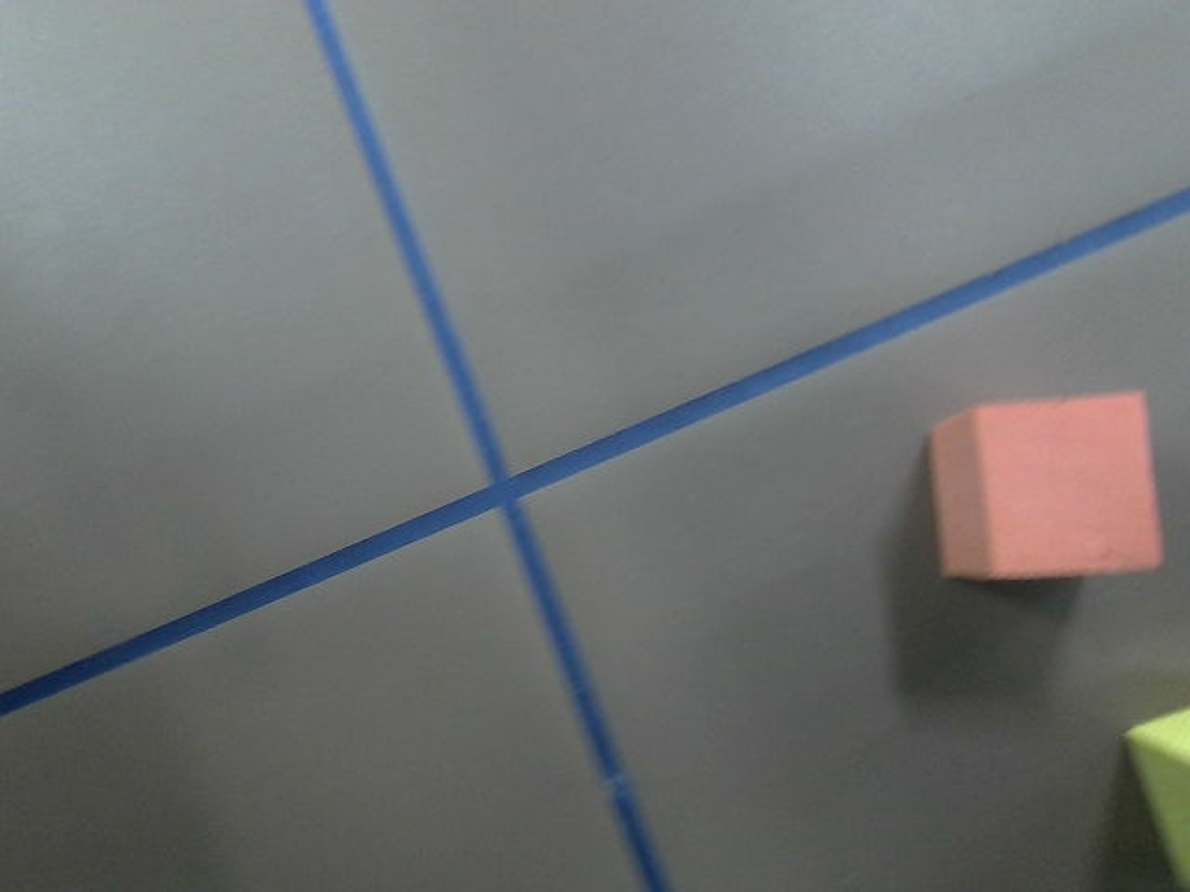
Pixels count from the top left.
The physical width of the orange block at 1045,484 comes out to 0.08 m.
